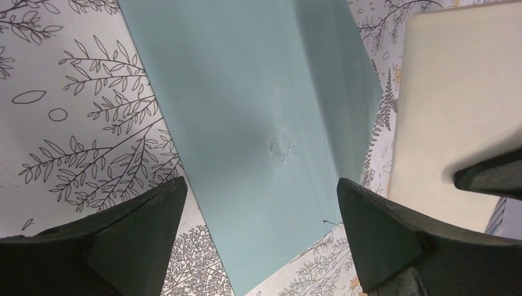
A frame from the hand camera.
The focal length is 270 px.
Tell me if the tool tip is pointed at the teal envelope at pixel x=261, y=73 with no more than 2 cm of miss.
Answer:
no
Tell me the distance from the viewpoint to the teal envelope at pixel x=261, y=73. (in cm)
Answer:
roughly 16.6 cm
